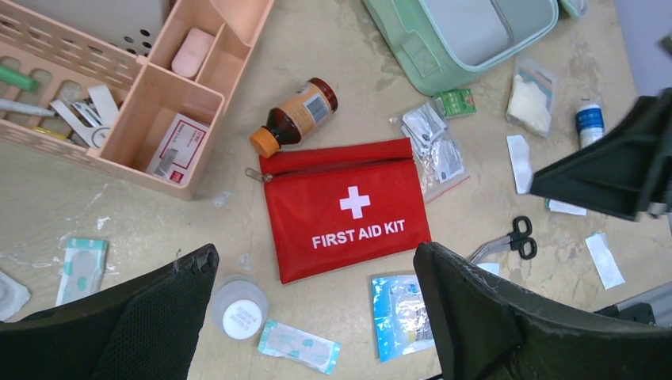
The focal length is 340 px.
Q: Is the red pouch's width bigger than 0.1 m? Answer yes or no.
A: Yes.
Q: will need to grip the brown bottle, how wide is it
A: 0.038 m.
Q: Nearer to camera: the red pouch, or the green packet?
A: The red pouch.
